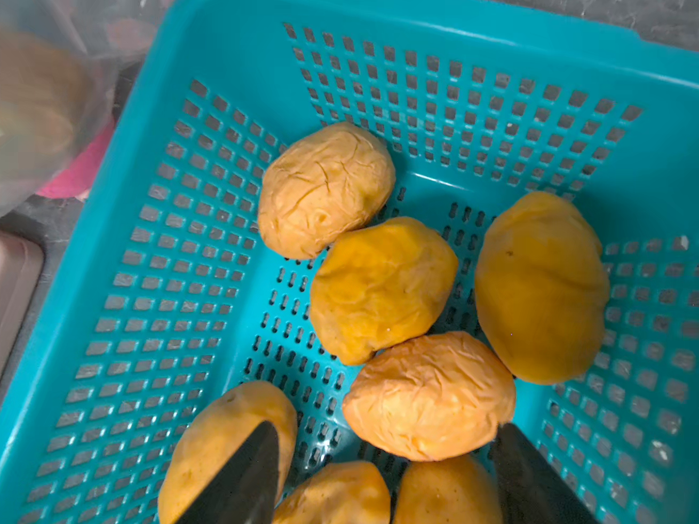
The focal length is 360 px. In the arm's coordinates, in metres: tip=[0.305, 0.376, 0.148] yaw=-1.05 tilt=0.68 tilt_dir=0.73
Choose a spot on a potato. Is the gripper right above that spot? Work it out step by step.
Potato: pixel (430, 398)
Where the gripper would land: (421, 384)
Error right in the picture ≈ 0.004 m
Error up in the picture ≈ -0.006 m
Picture right, in the arm's axes = (cos(yaw), sin(yaw)) = (cos(-1.05), sin(-1.05)) = (0.498, -0.867)
Picture up, in the arm's axes = (-sin(yaw), cos(yaw)) = (0.867, 0.498)
Move = error right * picture right + error up * picture up = 0.004 * (0.498, -0.867) + (-0.006) * (0.867, 0.498) = (-0.003, -0.006) m
Target = tip + move = (0.305, 0.376) + (-0.003, -0.006) = (0.302, 0.370) m
Length of the move = sqrt((-0.003)^2 + (-0.006)^2) = 0.007 m
Lined up (within 0.02 m)? 0.007 < 0.02, so yes
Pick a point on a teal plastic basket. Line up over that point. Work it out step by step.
Teal plastic basket: pixel (512, 101)
Where the gripper would land: (421, 384)
Error right in the picture ≈ 0.042 m
Error up in the picture ≈ 0.115 m
Picture right, in the arm's axes = (cos(yaw), sin(yaw)) = (cos(-1.05), sin(-1.05)) = (0.498, -0.867)
Picture up, in the arm's axes = (-sin(yaw), cos(yaw)) = (0.867, 0.498)
Move = error right * picture right + error up * picture up = 0.042 * (0.498, -0.867) + 0.115 * (0.867, 0.498) = (0.121, 0.021) m
Target = tip + move = (0.305, 0.376) + (0.121, 0.021) = (0.426, 0.397) m
Length of the move = sqrt(0.121^2 + 0.021^2) = 0.123 m
Lined up already (within 0.02 m)? 0.123 >= 0.02, so no
